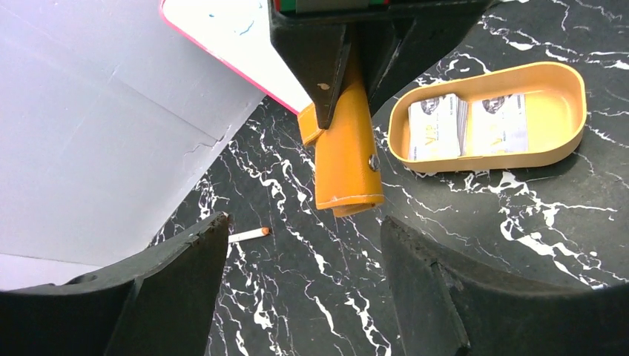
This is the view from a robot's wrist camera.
1. Which way — left or right — should the gripper slide to avoid the credit cards seen at 434,126?
left
2. Would the card holder seen at 345,156 be too far for the gripper if its fingertips can move just 2 cm?
yep
3. Which direction on screen, down or up, brings the tray seen at 568,85 to the card holder seen at 345,156?
down
4. Horizontally in the image, is the credit cards seen at 434,126 on the left or the right of the tray seen at 568,85?
left
